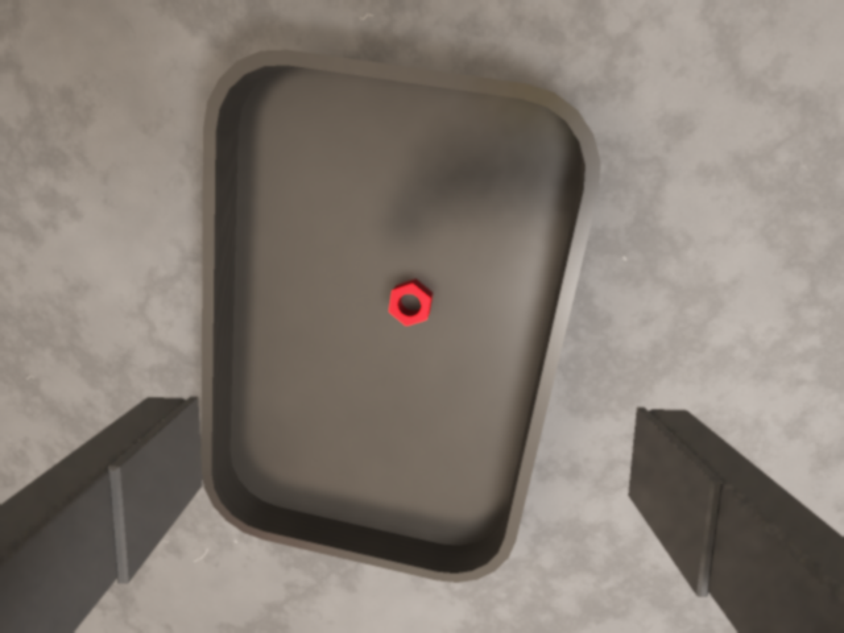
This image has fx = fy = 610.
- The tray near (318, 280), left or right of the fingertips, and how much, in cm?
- 4.3 cm to the left
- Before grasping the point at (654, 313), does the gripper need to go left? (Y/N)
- N
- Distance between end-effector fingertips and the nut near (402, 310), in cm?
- 11.6 cm
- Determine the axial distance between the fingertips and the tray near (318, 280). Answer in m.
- 0.125 m
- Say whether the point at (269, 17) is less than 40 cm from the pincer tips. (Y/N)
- Y
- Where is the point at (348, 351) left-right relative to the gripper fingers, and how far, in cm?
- 3.1 cm to the left
